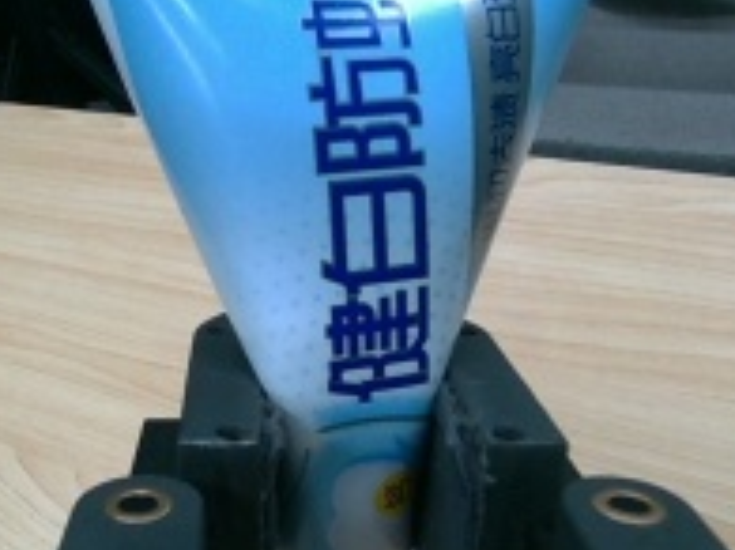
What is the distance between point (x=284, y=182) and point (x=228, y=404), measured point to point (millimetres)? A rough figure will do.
23 millimetres
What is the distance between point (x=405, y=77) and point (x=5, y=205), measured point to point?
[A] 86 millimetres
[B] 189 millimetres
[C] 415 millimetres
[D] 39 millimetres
C
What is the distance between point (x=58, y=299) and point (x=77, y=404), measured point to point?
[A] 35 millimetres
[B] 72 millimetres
B
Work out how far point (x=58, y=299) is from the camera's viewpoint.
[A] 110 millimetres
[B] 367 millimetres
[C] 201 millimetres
B
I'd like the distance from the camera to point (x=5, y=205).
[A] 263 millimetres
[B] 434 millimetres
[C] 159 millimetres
B
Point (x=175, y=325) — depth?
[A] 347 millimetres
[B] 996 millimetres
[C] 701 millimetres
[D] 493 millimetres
A
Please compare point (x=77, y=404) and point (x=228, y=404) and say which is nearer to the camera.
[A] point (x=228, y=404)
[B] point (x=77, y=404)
A
